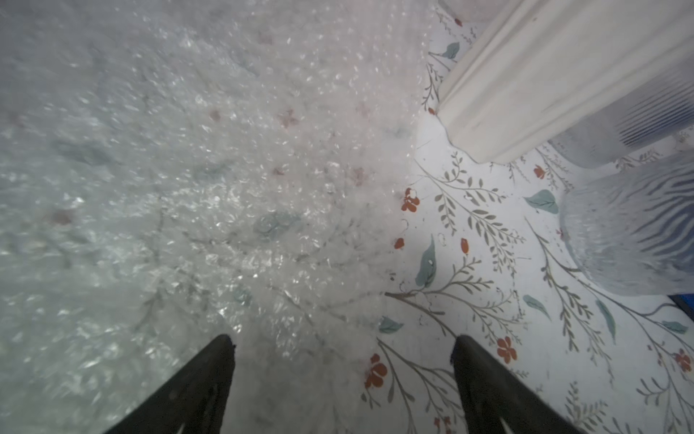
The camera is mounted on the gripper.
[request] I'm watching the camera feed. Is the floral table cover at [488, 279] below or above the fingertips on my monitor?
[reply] above
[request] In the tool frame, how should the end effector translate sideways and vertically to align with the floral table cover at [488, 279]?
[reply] right 0.095 m; down 0.021 m
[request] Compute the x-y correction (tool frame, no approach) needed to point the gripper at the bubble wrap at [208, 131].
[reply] left 0.081 m; up 0.064 m
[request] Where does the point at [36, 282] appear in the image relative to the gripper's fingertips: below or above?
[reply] above
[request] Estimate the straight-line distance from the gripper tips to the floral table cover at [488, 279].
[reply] approx. 0.117 m
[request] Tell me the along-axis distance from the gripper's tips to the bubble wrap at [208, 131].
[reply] approx. 0.084 m
